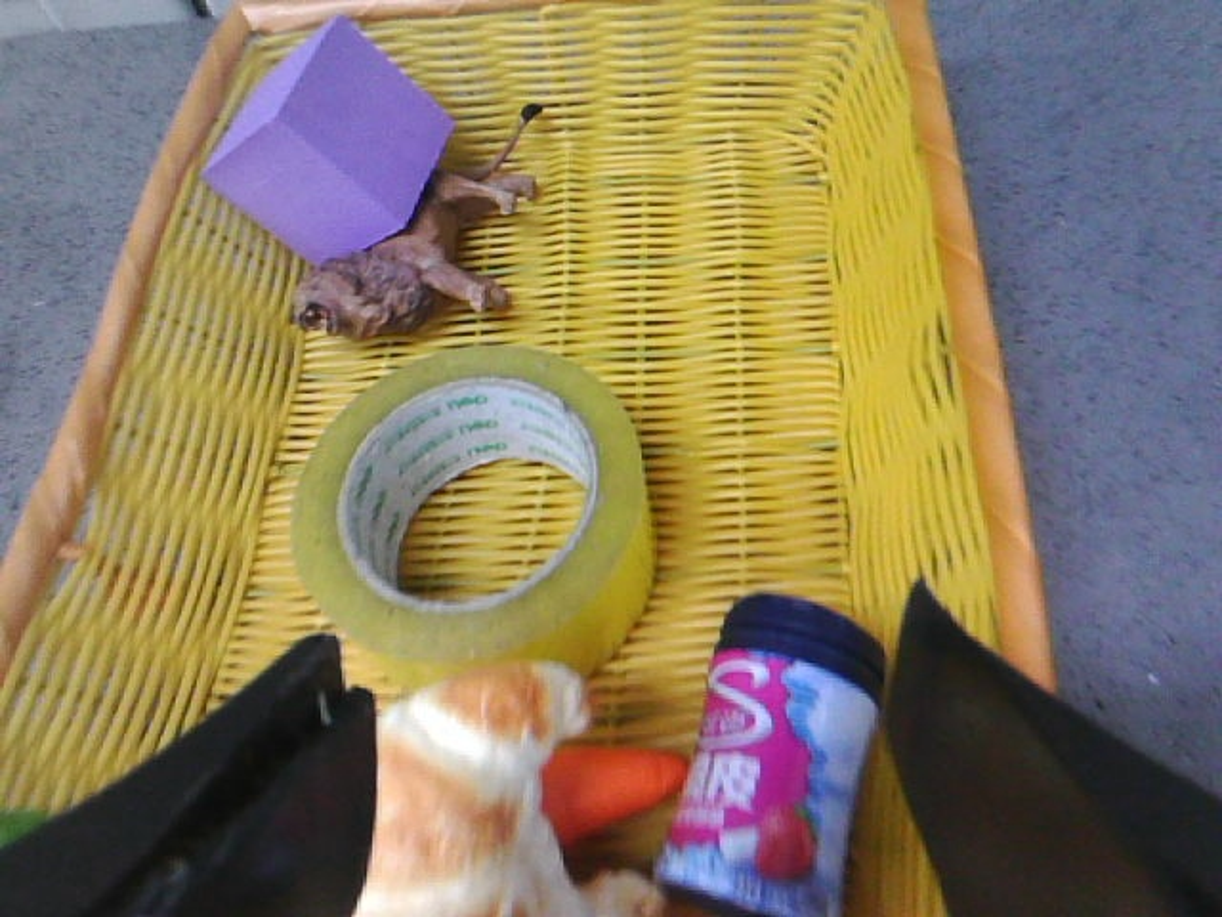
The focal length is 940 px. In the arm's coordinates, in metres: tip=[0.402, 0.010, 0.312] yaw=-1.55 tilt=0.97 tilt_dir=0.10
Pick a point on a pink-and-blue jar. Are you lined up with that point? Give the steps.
Pink-and-blue jar: at (783, 765)
Spot straight below the gripper: (699, 893)
Offset right in the picture ≈ 0.024 m
Offset up in the picture ≈ 0.029 m
Picture right, in the arm's axes = (cos(yaw), sin(yaw)) = (cos(-1.55), sin(-1.55)) = (0.021, -1.000)
Picture up, in the arm's axes = (-sin(yaw), cos(yaw)) = (1.000, 0.021)
Move = offset right · picture right + offset up · picture up = 0.024 · (0.021, -1.000) + 0.029 · (1.000, 0.021) = (0.030, -0.023) m
Goal = tip + move = (0.402, 0.010) + (0.030, -0.023) = (0.432, -0.013) m
Length of the move = √(0.030² + (-0.023)²) = 0.038 m
Lined up (within 0.02 m)? 0.038 ≥ 0.02, so no
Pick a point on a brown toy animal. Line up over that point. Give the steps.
Brown toy animal: at (401, 279)
Spot straight below the gripper: (699, 893)
Offset right in the picture ≈ -0.096 m
Offset up in the picture ≈ 0.211 m
Picture right, in the arm's axes = (cos(yaw), sin(yaw)) = (cos(-1.55), sin(-1.55)) = (0.021, -1.000)
Picture up, in the arm's axes = (-sin(yaw), cos(yaw)) = (1.000, 0.021)
Move = offset right · picture right + offset up · picture up = -0.096 · (0.021, -1.000) + 0.211 · (1.000, 0.021) = (0.209, 0.100) m
Goal = tip + move = (0.402, 0.010) + (0.209, 0.100) = (0.611, 0.110) m
Length of the move = √(0.209² + 0.100²) = 0.232 m
Lined up already (within 0.02 m)? 0.232 ≥ 0.02, so no
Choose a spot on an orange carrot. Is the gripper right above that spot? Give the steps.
Orange carrot: at (613, 784)
Spot straight below the gripper: (699, 893)
Offset right in the picture ≈ -0.023 m
Offset up in the picture ≈ 0.032 m
Picture right, in the arm's axes = (cos(yaw), sin(yaw)) = (cos(-1.55), sin(-1.55)) = (0.021, -1.000)
Picture up, in the arm's axes = (-sin(yaw), cos(yaw)) = (1.000, 0.021)
Move = offset right · picture right + offset up · picture up = -0.023 · (0.021, -1.000) + 0.032 · (1.000, 0.021) = (0.032, 0.024) m
Goal = tip + move = (0.402, 0.010) + (0.032, 0.024) = (0.434, 0.034) m
Length of the move = √(0.032² + 0.024²) = 0.040 m
Lined up (within 0.02 m)? 0.040 ≥ 0.02, so no
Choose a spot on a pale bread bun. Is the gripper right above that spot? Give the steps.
Pale bread bun: at (466, 784)
Spot straight below the gripper: (699, 893)
Offset right in the picture ≈ -0.049 m
Offset up in the picture ≈ 0.018 m
Picture right, in the arm's axes = (cos(yaw), sin(yaw)) = (cos(-1.55), sin(-1.55)) = (0.021, -1.000)
Picture up, in the arm's axes = (-sin(yaw), cos(yaw)) = (1.000, 0.021)
Move = offset right · picture right + offset up · picture up = -0.049 · (0.021, -1.000) + 0.018 · (1.000, 0.021) = (0.017, 0.049) m
Goal = tip + move = (0.402, 0.010) + (0.017, 0.049) = (0.419, 0.059) m
Length of the move = √(0.017² + 0.049²) = 0.052 m
Lined up (within 0.02 m)? 0.052 ≥ 0.02, so no
